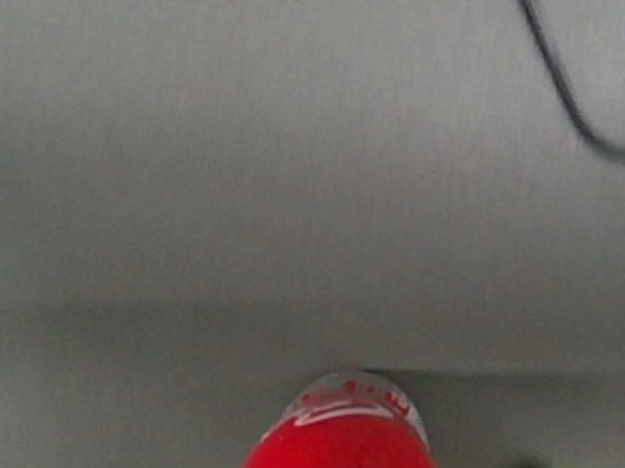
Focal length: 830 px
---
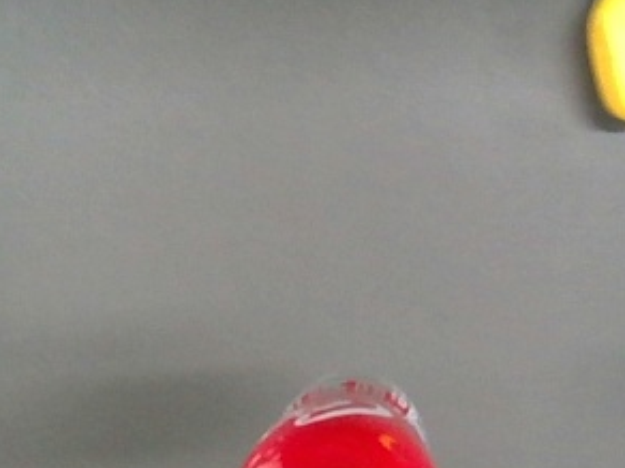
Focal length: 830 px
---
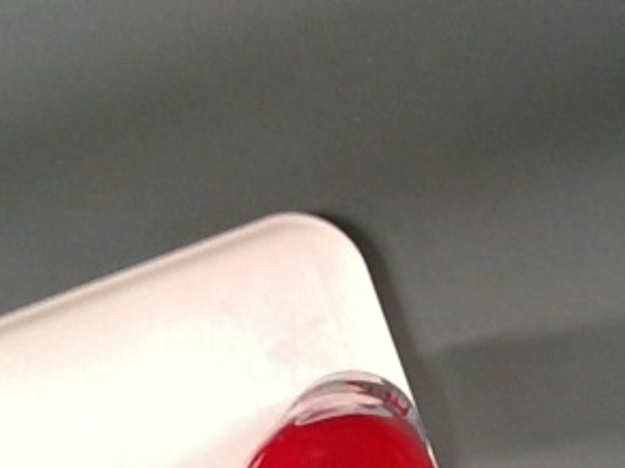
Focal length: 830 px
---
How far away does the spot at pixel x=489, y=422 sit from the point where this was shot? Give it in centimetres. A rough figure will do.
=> 35
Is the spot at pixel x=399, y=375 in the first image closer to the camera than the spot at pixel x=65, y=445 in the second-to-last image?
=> Yes.
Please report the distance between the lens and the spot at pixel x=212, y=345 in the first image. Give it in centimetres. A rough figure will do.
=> 30
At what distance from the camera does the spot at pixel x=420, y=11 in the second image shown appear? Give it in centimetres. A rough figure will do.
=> 52
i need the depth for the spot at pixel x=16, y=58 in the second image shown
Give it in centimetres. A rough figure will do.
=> 53
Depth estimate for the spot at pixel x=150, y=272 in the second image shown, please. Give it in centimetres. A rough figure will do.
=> 54
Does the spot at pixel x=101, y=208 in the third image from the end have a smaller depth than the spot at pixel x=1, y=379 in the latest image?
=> Yes.
